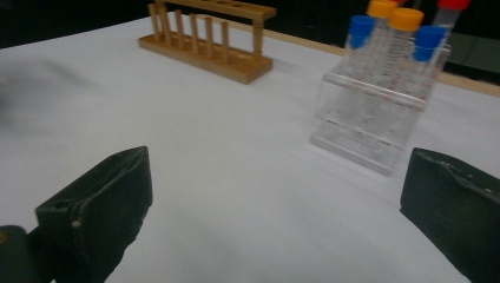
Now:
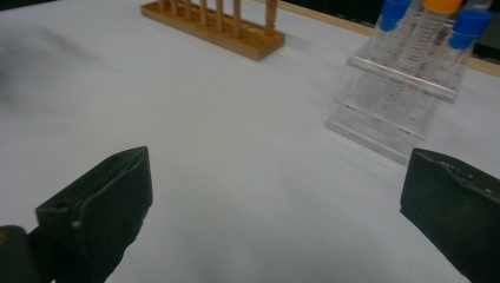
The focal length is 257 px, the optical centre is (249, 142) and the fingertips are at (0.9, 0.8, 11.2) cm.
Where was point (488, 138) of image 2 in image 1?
[471, 148]
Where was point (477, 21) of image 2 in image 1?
[433, 35]
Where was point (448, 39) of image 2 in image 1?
[413, 53]
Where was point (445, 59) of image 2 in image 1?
[414, 73]
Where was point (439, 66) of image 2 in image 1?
[410, 79]
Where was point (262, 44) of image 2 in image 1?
[250, 68]
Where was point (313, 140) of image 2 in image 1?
[297, 155]
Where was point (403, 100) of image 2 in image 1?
[382, 113]
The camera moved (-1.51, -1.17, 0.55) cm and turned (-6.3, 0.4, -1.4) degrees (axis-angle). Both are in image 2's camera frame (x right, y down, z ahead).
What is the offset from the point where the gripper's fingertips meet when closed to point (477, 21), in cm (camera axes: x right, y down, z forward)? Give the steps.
Same point in image 1: (433, 35)
Lens distortion: small
Corrected for the turn = (433, 35) rotated by (6.3, -0.4, 1.4) degrees = (443, 6)
Parallax in x = 443 − 477 = -34 px
Pixels from centre = 443 − 249 = 194 px
Depth = (focal length × move right − pixels from centre × move ahead) ÷ parallax = (257 × (-1.51) − 194 × 0.55) ÷ (-34) = (-388.07 − 106.7) ÷ (-34) = -494.77 ÷ (-34) = 14.6 cm
Right of the camera = (x − centre x) × depth ÷ focal length = (477 − 249) × 14.6 ÷ 257 = 13.0 cm
Down from the camera = (y − centre y) × depth ÷ focal length = (21 − 142) × 14.6 ÷ 257 = -6.9 cm
Offset = (right, down, depth) − fingertips = (13.0, -6.9, 14.6) − (0.9, 0.8, 11.2) = (12.1, -7.7, 3.4) cm
Between the fingers? no
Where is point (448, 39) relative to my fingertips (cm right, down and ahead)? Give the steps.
Same point in image 1: (413, 53)
Lens distortion: small
Corrected for the turn = (413, 53) rotated by (6.3, -0.4, 1.4) degrees = (420, 25)
Parallax in x = 420 − 448 = -28 px
Pixels from centre = 420 − 249 = 171 px
Depth = (focal length × move right − pixels from centre × move ahead) ÷ parallax = (257 × (-1.51) − 171 × 0.55) ÷ (-28) = (-388.07 − 94.05) ÷ (-28) = -482.12 ÷ (-28) = 17.2 cm
Right of the camera ≈ 13.5 cm
Down from the camera ≈ -7.0 cm
Offset = (right, down, depth) − fingertips = (13.5, -7.0, 17.2) − (0.9, 0.8, 11.2) = (12.6, -7.8, 6.0) cm
Between the fingers? no
